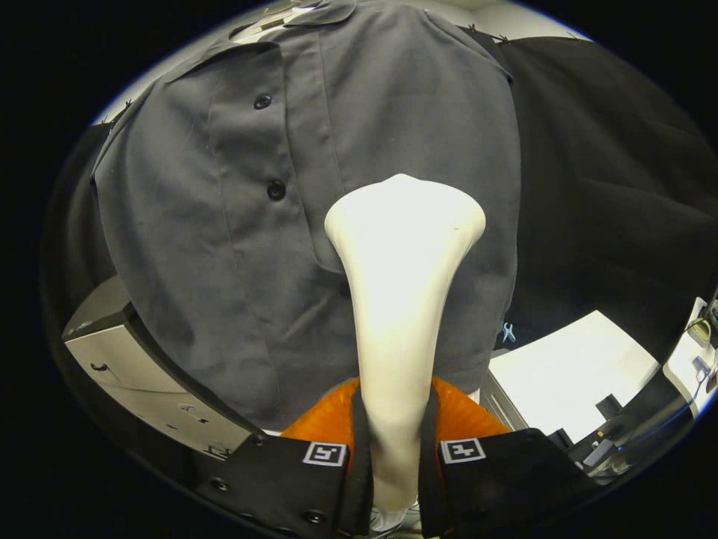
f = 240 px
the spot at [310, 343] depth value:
8.8 inches
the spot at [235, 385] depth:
8.6 inches
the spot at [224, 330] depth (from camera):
8.4 inches
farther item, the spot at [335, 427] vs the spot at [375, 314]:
The spot at [375, 314]
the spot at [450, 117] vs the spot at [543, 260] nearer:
The spot at [450, 117]
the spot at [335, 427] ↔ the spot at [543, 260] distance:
46.9 inches
